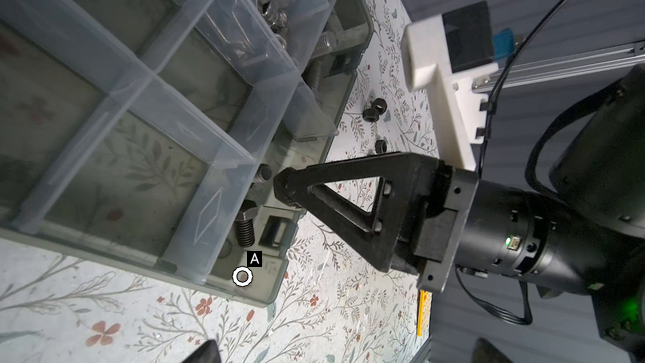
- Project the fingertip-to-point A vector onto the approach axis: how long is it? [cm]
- 10.8 centimetres.
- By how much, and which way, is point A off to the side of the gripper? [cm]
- Left 8.5 centimetres.
